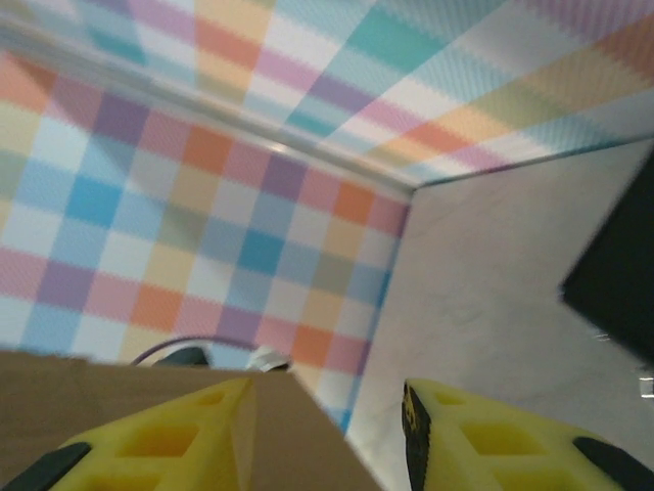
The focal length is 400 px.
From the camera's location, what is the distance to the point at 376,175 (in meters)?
0.941

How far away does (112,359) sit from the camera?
814 millimetres

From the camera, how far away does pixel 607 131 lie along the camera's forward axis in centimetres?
47.0

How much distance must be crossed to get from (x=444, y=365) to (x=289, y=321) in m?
0.379

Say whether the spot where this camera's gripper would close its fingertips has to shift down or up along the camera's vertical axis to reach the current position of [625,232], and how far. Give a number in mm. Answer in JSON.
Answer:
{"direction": "up", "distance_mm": 48}

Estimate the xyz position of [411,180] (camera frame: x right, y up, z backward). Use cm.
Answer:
(20.6, 15.4, -93.0)

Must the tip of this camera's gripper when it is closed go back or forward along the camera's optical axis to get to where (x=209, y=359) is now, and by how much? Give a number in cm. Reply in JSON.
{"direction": "forward", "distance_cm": 38.3}

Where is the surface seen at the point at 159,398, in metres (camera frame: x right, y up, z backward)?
(-0.087, -0.081, -0.213)

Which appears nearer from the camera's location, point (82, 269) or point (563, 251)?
point (563, 251)

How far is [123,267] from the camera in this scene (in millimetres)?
815

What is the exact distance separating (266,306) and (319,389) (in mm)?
238

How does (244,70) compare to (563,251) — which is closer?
(563,251)

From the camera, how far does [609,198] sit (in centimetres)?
47.1

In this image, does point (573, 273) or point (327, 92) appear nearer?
point (573, 273)

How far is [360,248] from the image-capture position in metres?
0.962

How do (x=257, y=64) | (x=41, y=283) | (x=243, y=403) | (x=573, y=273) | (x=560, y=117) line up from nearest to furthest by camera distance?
(x=243, y=403) < (x=573, y=273) < (x=560, y=117) < (x=257, y=64) < (x=41, y=283)

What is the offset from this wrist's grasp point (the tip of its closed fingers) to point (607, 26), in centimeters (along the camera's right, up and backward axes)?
(23.0, 21.4, -23.1)

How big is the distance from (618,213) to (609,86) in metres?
0.127

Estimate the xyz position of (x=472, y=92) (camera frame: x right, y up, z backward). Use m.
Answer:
(0.183, 0.187, -0.485)

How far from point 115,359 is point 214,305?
0.726 ft

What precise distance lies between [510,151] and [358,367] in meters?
0.601

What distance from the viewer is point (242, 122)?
2.774ft

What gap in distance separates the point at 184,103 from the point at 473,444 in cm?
87.0

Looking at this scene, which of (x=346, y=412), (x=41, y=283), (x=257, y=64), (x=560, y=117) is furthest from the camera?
(x=346, y=412)

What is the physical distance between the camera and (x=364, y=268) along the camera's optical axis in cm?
96.8

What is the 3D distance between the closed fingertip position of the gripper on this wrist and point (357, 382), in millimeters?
931

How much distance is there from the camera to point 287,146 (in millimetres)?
887
